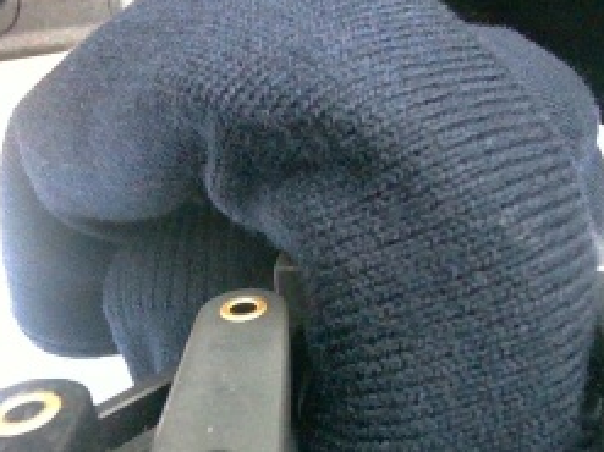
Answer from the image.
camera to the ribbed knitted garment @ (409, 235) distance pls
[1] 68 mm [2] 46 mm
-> 1
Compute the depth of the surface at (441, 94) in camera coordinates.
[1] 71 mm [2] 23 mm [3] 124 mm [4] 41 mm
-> 1
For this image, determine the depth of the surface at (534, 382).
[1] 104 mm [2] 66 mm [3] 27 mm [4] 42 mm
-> 2
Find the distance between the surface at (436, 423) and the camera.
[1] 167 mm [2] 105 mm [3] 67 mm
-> 3
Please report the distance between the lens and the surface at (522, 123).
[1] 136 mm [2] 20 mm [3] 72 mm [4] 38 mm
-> 3
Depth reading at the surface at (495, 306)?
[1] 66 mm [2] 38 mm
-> 1
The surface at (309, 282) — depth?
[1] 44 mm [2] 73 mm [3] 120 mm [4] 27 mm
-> 2
